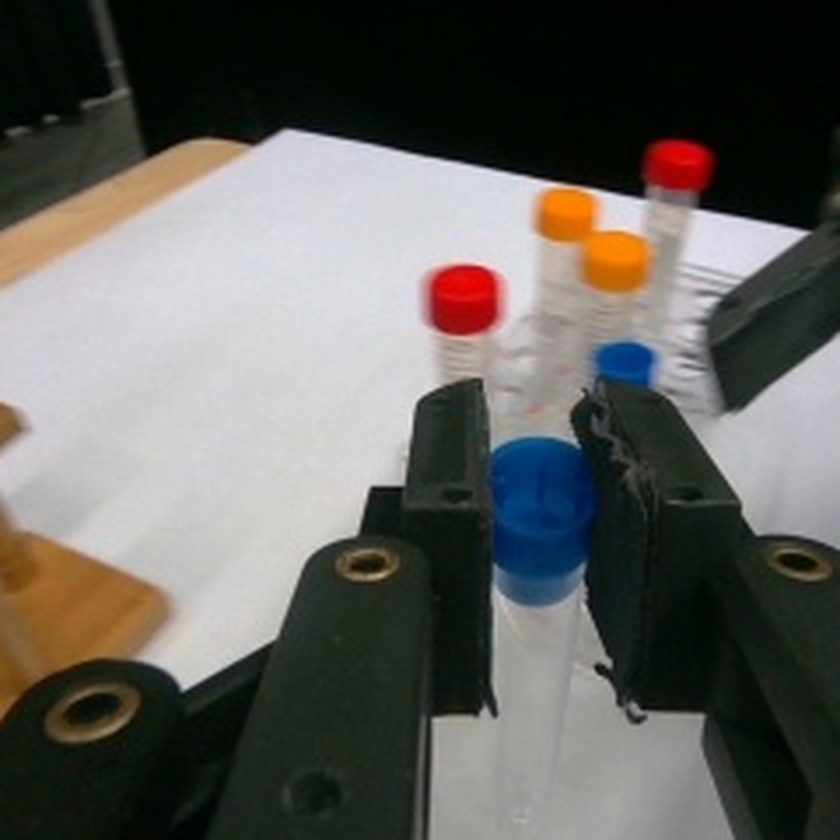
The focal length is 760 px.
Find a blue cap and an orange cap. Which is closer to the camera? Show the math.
Blue cap: at (540, 470), depth ≈ 9.2 cm
Orange cap: at (617, 253), depth ≈ 22.8 cm
Depths: 9.2 < 22.8
Answer: blue cap
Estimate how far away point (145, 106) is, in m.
1.42
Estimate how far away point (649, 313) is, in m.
0.30
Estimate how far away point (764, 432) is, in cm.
34.9
